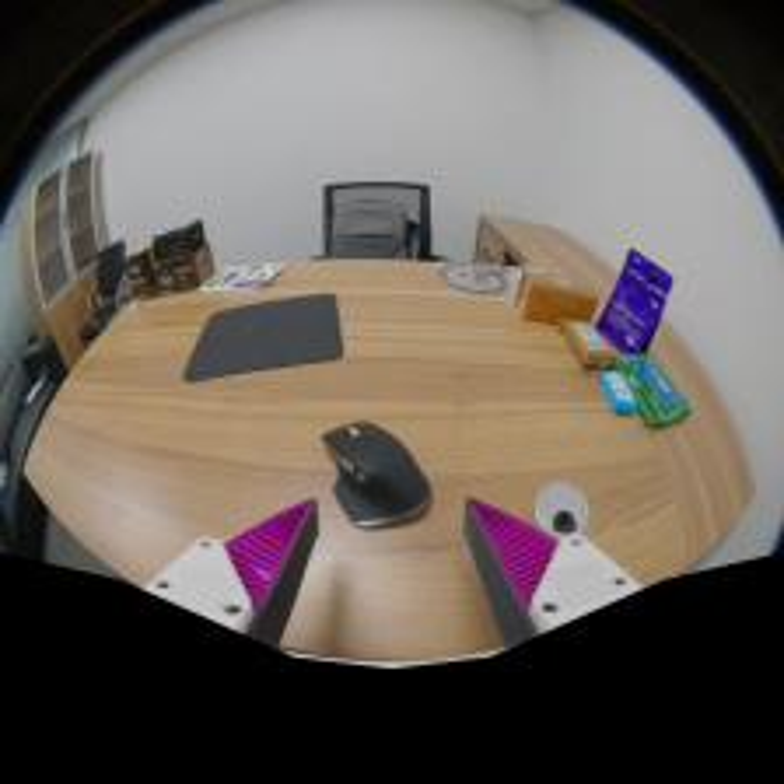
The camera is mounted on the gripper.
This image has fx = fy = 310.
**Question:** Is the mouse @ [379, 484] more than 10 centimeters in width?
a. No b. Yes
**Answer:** a

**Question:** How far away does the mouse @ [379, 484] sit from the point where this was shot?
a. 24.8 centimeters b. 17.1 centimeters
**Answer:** a

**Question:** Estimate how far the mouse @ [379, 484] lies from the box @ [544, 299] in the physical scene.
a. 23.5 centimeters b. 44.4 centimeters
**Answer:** b

